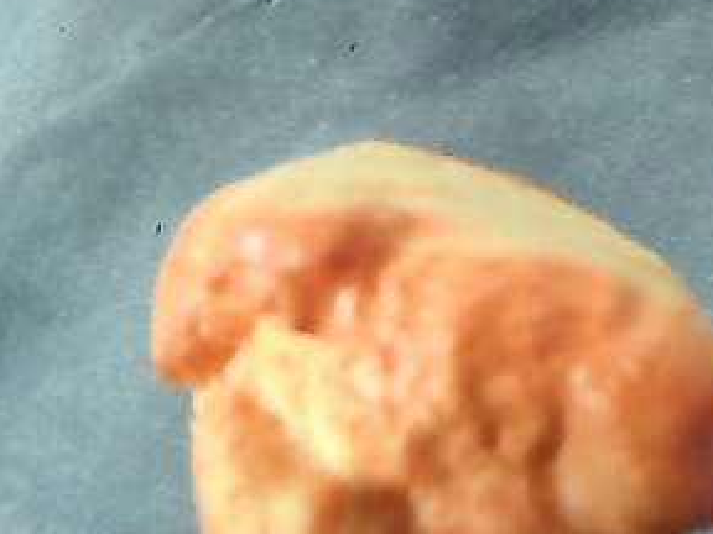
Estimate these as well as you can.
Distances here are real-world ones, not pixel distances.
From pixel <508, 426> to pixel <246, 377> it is 2 cm.
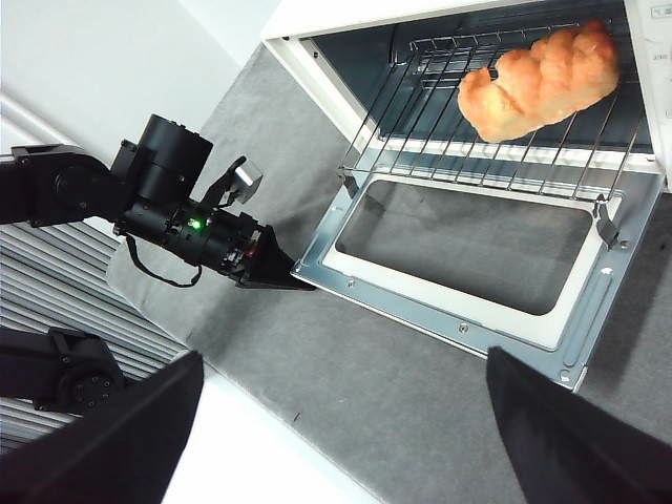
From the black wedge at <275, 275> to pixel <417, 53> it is 28 cm.
